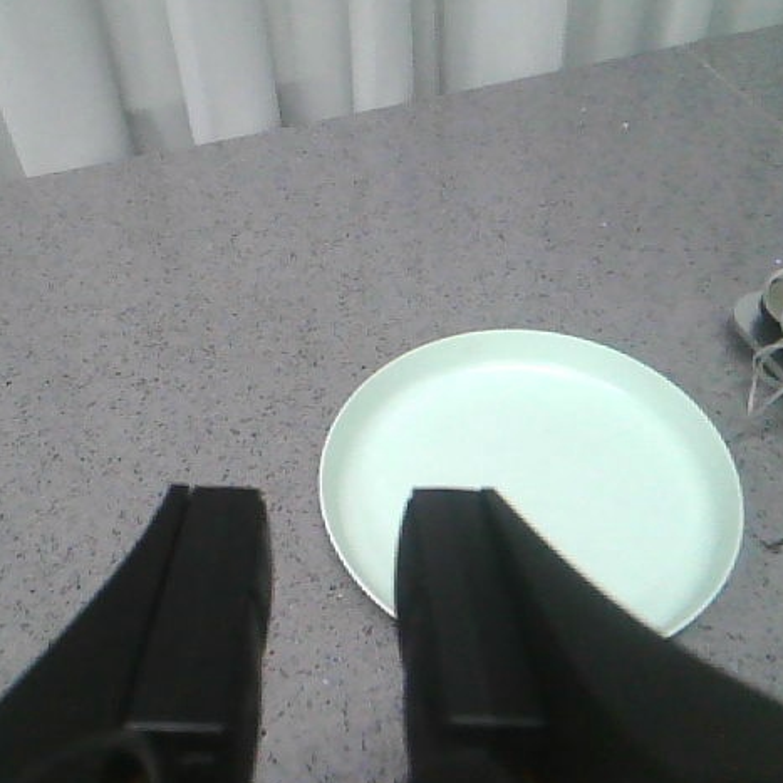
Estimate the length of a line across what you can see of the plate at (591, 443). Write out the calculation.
True size ≈ 18.1 cm
Edge pixels: (321, 462), (739, 493)
Size in the image = √((739 − 321)² + (493 − 462)²) = 419 px
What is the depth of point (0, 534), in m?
0.399
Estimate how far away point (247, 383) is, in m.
0.455
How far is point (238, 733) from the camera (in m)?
0.072
